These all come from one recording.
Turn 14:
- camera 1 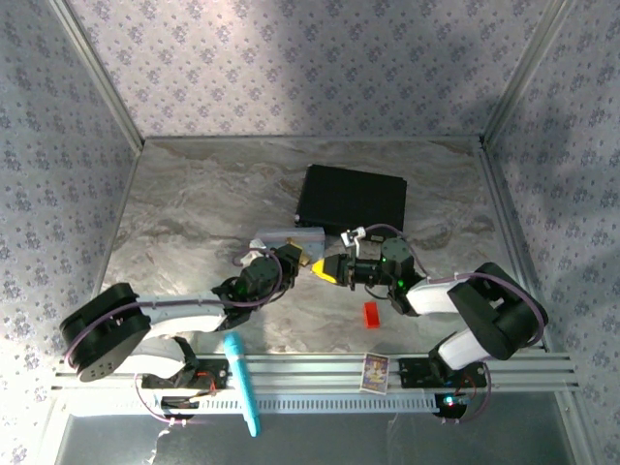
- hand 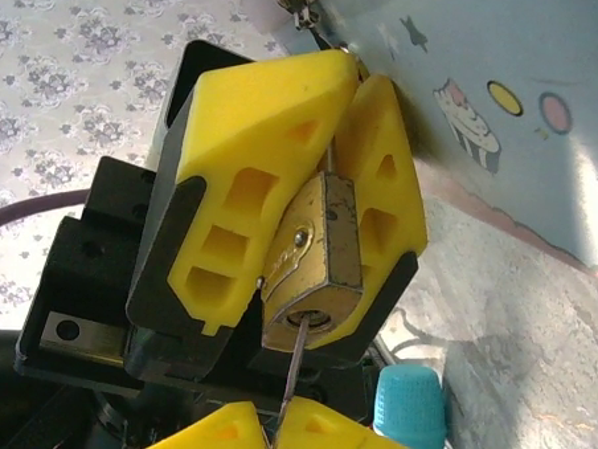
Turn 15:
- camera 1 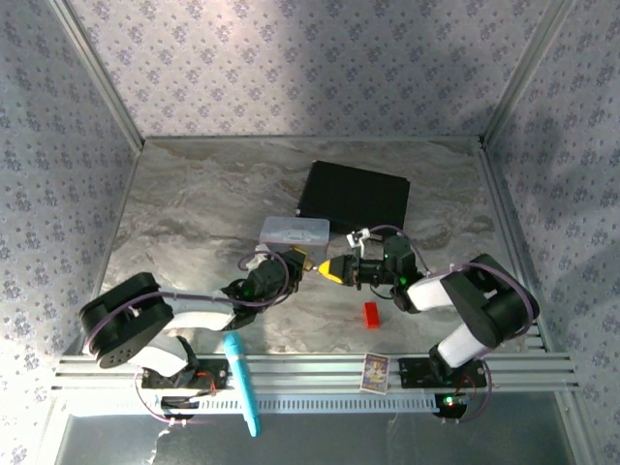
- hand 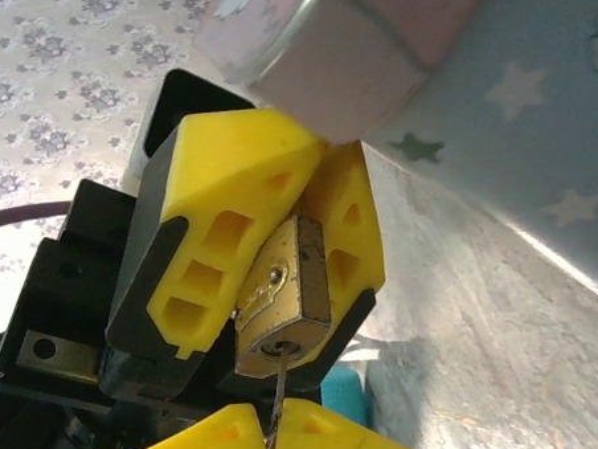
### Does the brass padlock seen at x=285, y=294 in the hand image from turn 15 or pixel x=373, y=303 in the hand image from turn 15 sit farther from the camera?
Pixel x=373, y=303 in the hand image from turn 15

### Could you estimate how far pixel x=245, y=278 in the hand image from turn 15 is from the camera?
4.7 inches

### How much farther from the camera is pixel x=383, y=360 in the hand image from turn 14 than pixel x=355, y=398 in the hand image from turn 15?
4.2 inches

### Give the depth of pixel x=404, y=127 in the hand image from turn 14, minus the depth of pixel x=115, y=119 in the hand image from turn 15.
-21.7 inches

